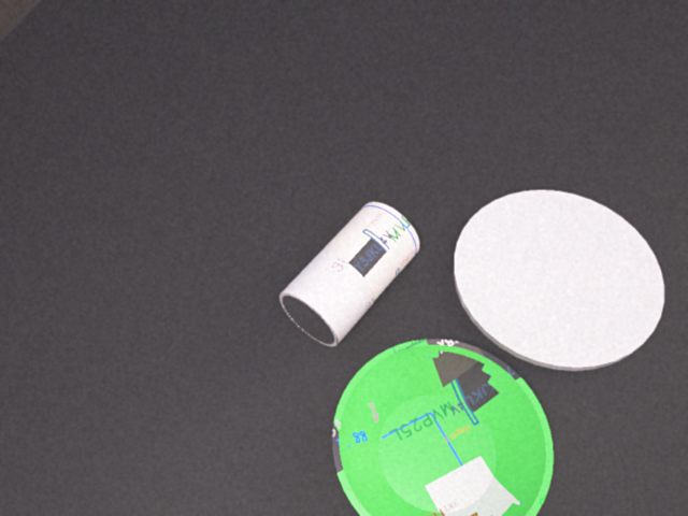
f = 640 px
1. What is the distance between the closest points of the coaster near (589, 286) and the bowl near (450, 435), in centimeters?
2.3
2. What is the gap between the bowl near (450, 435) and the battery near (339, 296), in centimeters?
1.7
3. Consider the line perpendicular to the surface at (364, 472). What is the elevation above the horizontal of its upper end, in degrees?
45
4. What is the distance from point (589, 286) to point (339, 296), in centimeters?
12.1
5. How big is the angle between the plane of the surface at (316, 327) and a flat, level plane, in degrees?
90
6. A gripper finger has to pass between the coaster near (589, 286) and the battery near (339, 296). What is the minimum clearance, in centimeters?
2.0
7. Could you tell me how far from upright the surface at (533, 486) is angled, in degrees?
38
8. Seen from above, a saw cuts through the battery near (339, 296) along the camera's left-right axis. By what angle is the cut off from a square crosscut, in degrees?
39
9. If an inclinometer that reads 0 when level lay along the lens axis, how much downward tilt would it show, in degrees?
58
